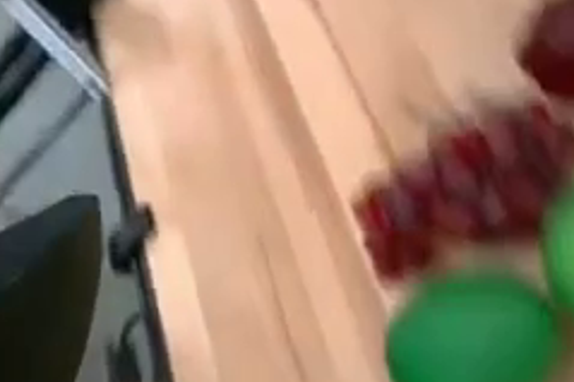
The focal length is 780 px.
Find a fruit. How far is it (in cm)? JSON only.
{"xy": [474, 342], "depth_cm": 33.2}
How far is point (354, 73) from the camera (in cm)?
50.6
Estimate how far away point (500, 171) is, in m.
0.369
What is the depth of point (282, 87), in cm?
55.2
